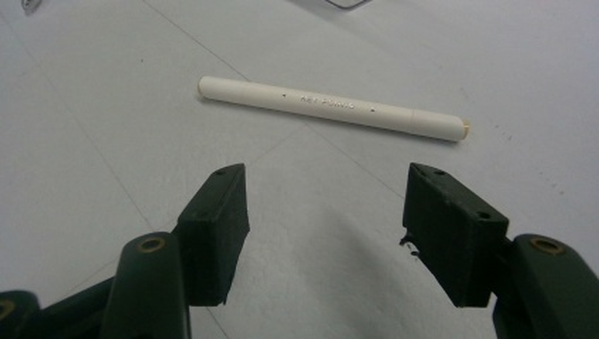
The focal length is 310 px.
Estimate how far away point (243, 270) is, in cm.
12.5
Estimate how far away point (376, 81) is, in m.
0.19
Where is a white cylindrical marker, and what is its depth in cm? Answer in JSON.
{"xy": [414, 122], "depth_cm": 15.5}
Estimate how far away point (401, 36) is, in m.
0.22
